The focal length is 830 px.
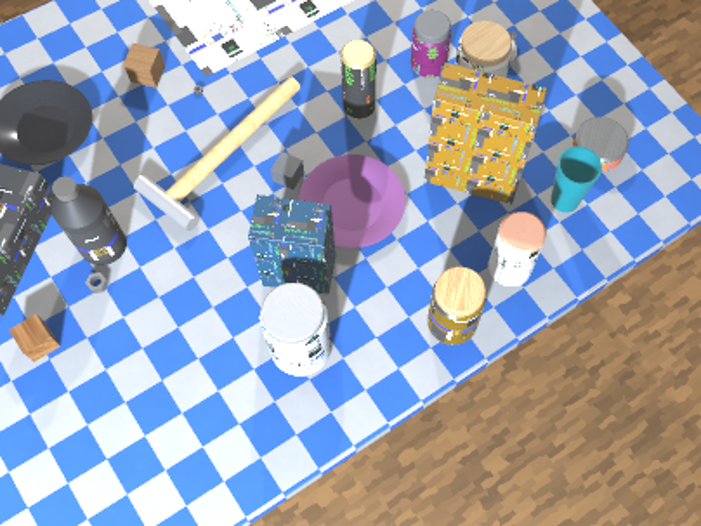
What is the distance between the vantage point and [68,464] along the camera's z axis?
3.755 ft

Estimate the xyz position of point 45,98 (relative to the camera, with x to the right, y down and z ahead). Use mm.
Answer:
(-479, -259, 1383)

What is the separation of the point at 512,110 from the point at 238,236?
1.483 ft

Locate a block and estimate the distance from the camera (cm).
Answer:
[287,170], 128.9 cm

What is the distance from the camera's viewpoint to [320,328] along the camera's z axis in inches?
42.49

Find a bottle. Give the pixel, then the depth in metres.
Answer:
(87, 221), 1.160 metres

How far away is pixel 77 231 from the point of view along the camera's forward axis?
1170 mm

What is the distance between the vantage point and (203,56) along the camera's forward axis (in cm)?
142.5

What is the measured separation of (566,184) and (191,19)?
2.283ft

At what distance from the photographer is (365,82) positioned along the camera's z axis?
4.204ft

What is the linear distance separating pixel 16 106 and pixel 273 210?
0.523 meters

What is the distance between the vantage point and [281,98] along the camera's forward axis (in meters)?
1.362

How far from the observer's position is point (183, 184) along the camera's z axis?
1.295 meters

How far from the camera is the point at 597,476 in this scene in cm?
188.2

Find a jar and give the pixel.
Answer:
(457, 306)

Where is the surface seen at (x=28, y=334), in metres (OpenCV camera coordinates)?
(-0.439, 0.099, 1.181)
